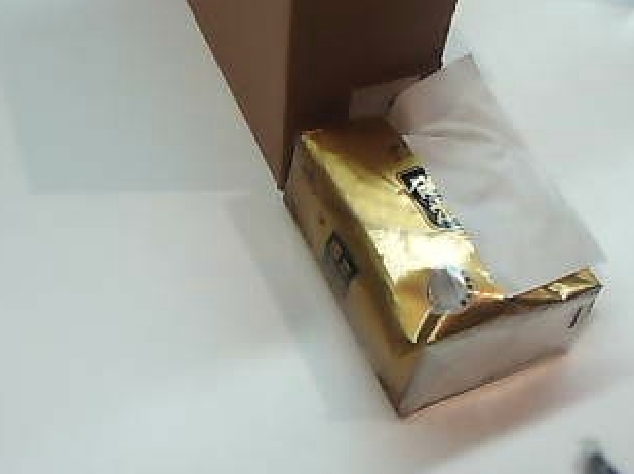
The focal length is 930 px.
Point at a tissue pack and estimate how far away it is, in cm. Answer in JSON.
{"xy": [438, 327], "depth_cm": 39.8}
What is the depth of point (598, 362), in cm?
46.4
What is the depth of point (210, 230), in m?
0.486
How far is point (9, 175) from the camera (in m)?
0.494
